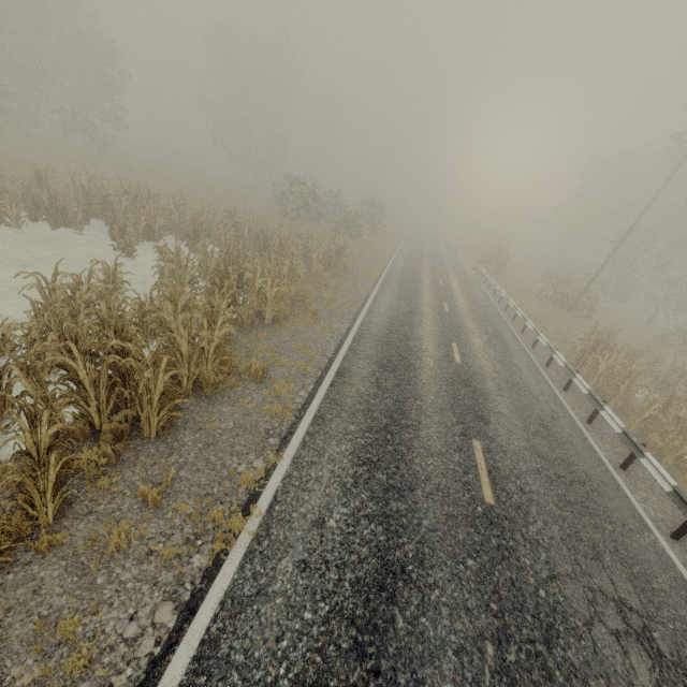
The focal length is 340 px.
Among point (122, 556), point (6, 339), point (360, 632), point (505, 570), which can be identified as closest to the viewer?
point (360, 632)

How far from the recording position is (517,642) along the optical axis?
416cm

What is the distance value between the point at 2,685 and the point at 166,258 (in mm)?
10582

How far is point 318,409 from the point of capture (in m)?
7.34

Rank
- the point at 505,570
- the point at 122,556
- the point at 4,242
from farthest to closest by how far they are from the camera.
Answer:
the point at 4,242 → the point at 505,570 → the point at 122,556

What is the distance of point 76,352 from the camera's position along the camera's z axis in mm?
4953

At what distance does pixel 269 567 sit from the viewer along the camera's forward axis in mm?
4250

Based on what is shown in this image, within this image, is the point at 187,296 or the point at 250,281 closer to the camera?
the point at 187,296

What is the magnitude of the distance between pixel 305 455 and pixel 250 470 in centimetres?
95

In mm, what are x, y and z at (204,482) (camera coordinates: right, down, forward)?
(-2126, 2126, 5254)

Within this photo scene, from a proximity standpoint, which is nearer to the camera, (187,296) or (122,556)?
(122,556)

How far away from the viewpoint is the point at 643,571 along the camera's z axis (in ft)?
18.9

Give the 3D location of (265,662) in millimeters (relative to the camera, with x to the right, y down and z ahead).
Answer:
(-776, 3185, 3426)

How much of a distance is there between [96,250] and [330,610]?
50.7 ft

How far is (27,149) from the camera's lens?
24453mm

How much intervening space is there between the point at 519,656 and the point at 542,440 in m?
5.50

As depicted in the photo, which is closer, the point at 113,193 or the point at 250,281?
the point at 250,281

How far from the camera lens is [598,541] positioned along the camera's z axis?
19.8ft

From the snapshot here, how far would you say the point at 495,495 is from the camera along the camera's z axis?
630cm

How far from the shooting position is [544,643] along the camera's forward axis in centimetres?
423

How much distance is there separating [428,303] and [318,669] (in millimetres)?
15355
